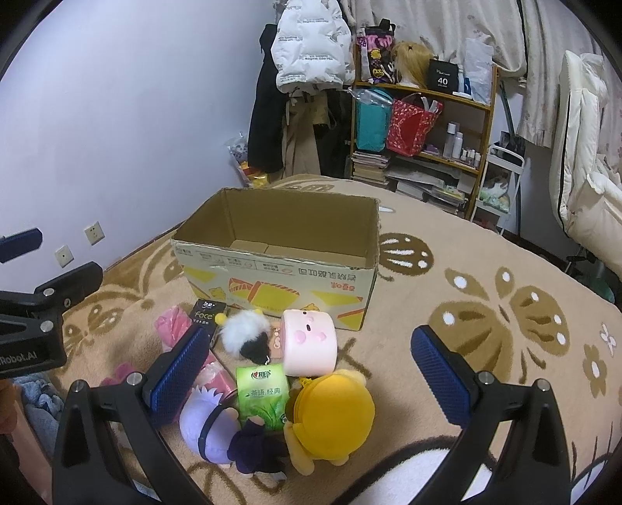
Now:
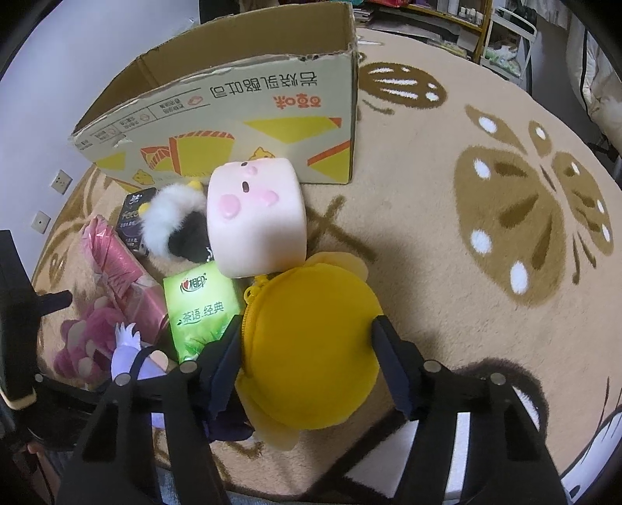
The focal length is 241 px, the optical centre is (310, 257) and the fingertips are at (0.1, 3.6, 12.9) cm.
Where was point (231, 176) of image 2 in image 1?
[300, 319]
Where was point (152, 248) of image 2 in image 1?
[228, 346]
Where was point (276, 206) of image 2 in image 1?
[324, 342]
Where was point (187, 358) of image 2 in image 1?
[250, 416]
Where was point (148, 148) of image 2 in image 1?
[237, 279]
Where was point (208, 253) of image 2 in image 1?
[266, 359]
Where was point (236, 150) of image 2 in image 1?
[297, 301]
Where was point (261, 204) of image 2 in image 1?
[317, 339]
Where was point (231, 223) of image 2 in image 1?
[299, 346]
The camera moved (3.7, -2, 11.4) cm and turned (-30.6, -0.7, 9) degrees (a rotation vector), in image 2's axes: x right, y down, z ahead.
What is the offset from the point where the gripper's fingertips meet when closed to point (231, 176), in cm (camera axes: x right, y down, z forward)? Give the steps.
Match in image 1: (300, 319)
Lens distortion: too large to triangulate
Depth by eye ≈ 12.4 cm
Right of the camera ≈ -4.4 cm
Down from the camera ≈ -4.6 cm
From the fingertips = (right, down, depth) − fingertips = (-4.4, -4.6, 12.4) − (0.1, 3.6, 12.9) = (-4.5, -8.2, -0.5) cm
Between the fingers? no
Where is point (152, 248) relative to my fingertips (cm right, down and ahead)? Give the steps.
Match in image 1: (228, 346)
Lens distortion: too large to triangulate
Depth by eye ≈ 15.2 cm
Right of the camera ≈ -11.8 cm
Down from the camera ≈ -0.7 cm
From the fingertips = (right, down, depth) − fingertips = (-11.8, -0.7, 15.2) − (0.1, 3.6, 12.9) = (-11.9, -4.3, 2.3) cm
Between the fingers? no
